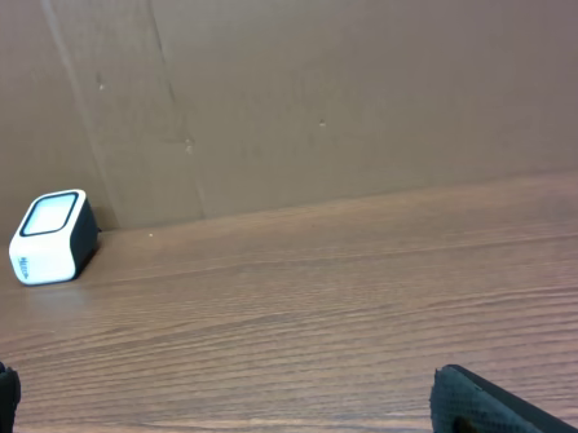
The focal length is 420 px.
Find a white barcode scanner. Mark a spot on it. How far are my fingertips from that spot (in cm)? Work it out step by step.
Where the fingertips would meet: at (232, 385), depth ≈ 9.5 cm
White barcode scanner: at (53, 244), depth ≈ 54.3 cm
Ahead = object depth - fingertip depth = 54.3 - 9.5 = 44.8 cm
Right of the fingertips ≈ -23.2 cm
Down from the fingertips ≈ -1.7 cm
Total distance = sqrt(ahead^2 + right^2 + down^2) = sqrt(44.8^2 + (-23.2)^2 + (-1.7)^2) = 50.5 cm
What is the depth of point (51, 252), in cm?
54.5
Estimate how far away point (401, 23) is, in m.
0.51
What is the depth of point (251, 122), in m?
0.59
